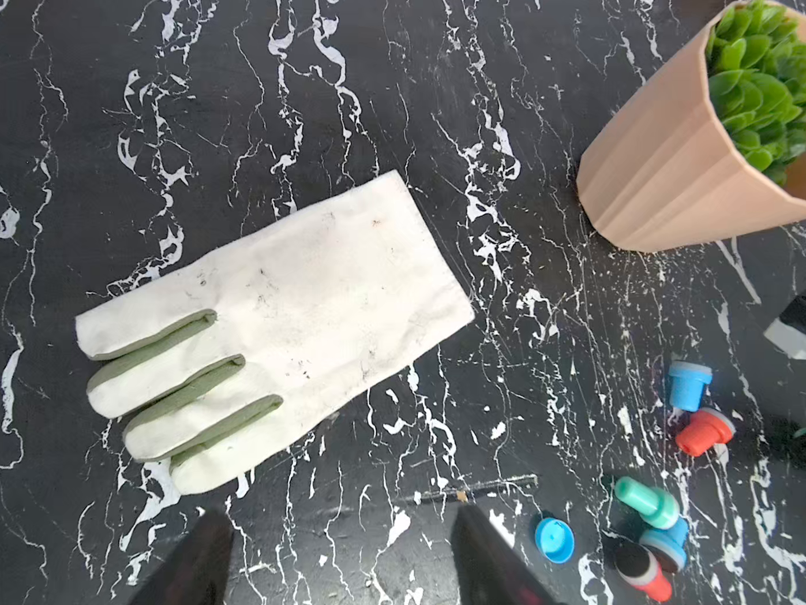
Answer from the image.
> Robot, is the white glove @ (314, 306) under 40 centimetres from your finger tips?
(a) Yes
(b) No
a
> Is 50 centimetres more than the distance from the fingertips to the green succulent?
(a) No
(b) Yes
b
> how much further does the gripper need to advance to be level with the beige pot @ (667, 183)
(a) 11.7 centimetres
(b) 20.5 centimetres
(c) 36.0 centimetres
(d) 63.4 centimetres
b
> quick check: the beige pot left or right of the tool tip
(a) right
(b) left
a
> The beige pot - up or down from the tool axis in the wrist image?
(a) up
(b) down
a
